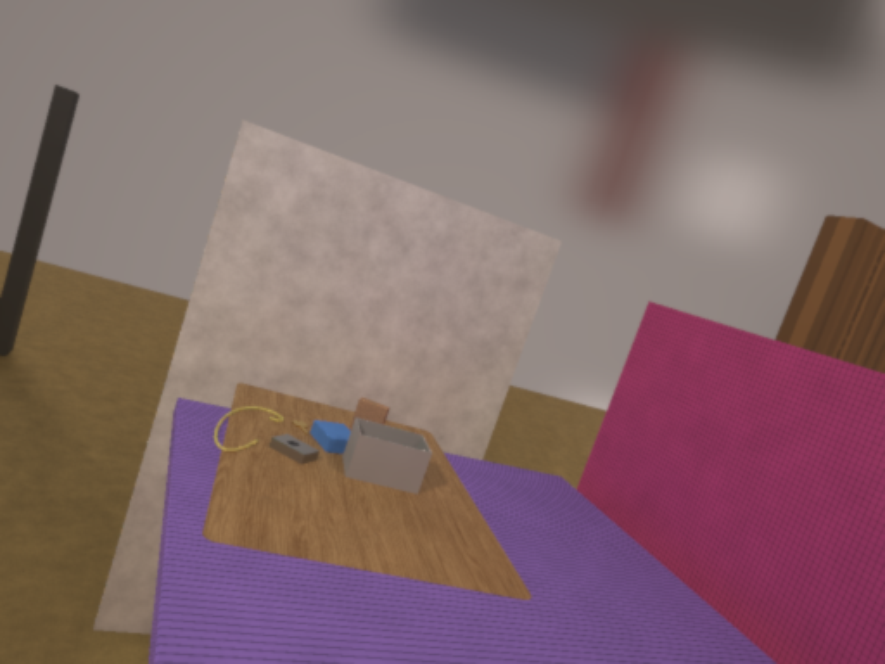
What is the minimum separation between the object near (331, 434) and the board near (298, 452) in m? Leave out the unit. 0.043
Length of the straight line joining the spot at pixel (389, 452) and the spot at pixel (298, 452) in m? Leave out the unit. 0.133
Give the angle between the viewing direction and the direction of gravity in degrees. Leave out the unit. 83
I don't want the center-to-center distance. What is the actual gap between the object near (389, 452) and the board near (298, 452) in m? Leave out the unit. 0.043
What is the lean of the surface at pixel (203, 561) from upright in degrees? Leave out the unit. 90
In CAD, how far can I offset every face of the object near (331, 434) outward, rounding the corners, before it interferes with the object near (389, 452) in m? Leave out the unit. 0.009
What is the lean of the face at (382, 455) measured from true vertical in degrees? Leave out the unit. 0
